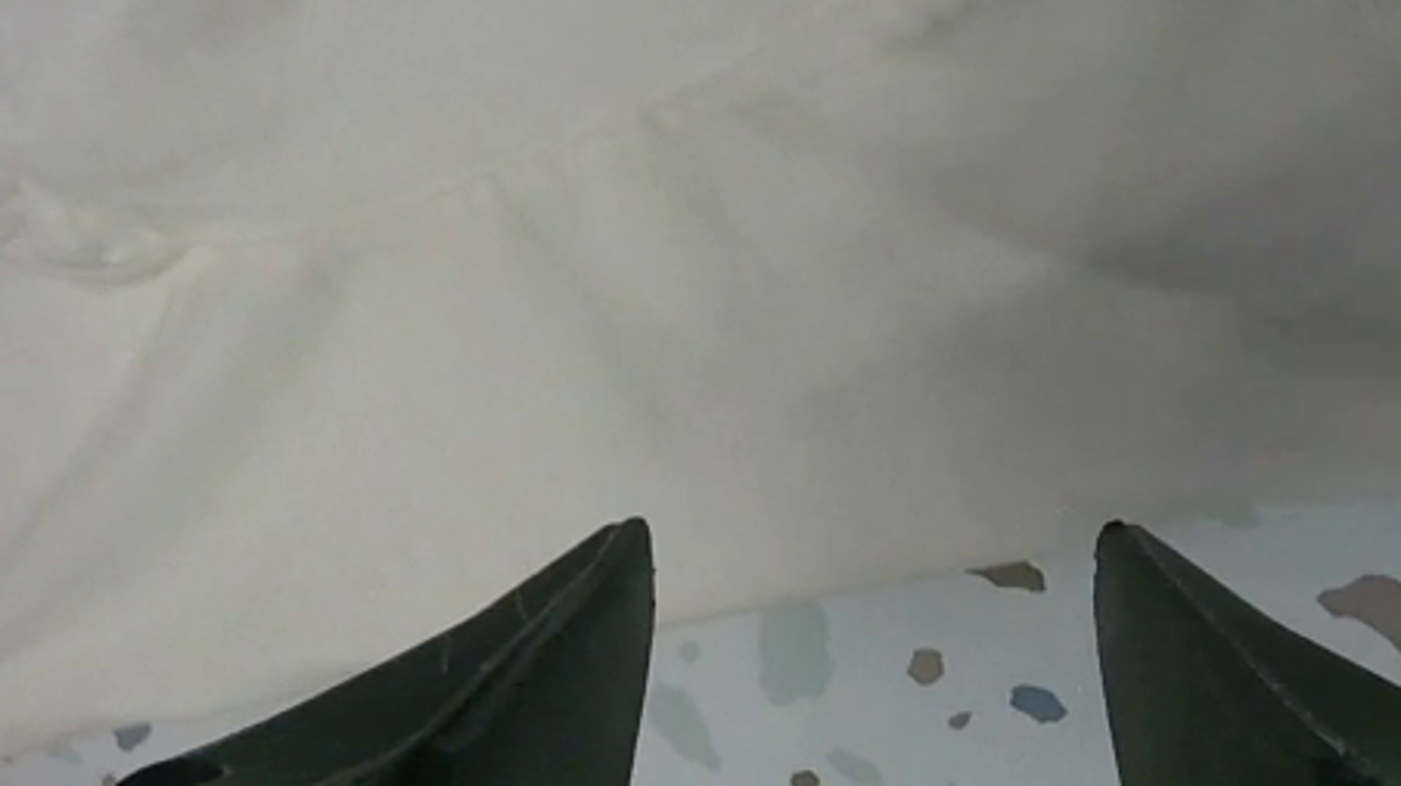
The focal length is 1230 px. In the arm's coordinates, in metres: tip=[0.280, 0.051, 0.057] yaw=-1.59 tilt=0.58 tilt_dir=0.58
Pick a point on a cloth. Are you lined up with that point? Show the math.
Cloth: pixel (889, 110)
Going straight down, the gripper lands at: (983, 402)
Offset right in the image ≈ -0.015 m
Offset up in the image ≈ 0.045 m
Image right, in the arm's axes = (cos(yaw), sin(yaw)) = (cos(-1.59), sin(-1.59)) = (-0.019, -1.000)
Image up, in the arm's axes = (-sin(yaw), cos(yaw)) = (1.000, -0.019)
Move = offset right × image right + offset up × image up = -0.015 × (-0.019, -1.000) + 0.045 × (1.000, -0.019) = (0.045, 0.014) m
Goal = tip + move = (0.280, 0.051) + (0.045, 0.014) = (0.325, 0.065) m
Distance to move = √(0.045² + 0.014²) = 0.047 m
Lined up (within 0.02 m)? 0.047 ≥ 0.02, so no
